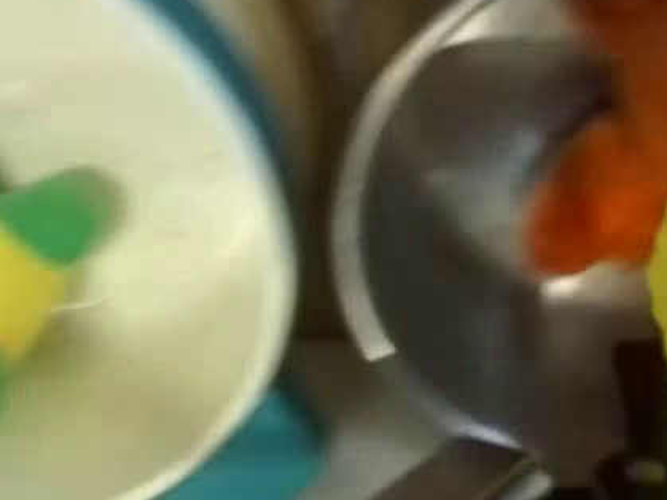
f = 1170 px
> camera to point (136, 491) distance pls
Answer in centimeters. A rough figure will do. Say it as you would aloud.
Twenty-three centimetres
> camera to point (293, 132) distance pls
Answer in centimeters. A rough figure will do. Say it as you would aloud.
Twenty-one centimetres
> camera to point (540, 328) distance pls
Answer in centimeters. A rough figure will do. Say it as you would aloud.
Twenty-four centimetres
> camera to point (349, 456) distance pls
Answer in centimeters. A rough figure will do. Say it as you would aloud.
Twenty-four centimetres
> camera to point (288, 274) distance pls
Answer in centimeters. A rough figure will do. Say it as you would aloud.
Twenty centimetres
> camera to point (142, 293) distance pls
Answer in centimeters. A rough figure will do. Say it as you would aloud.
Twenty-six centimetres
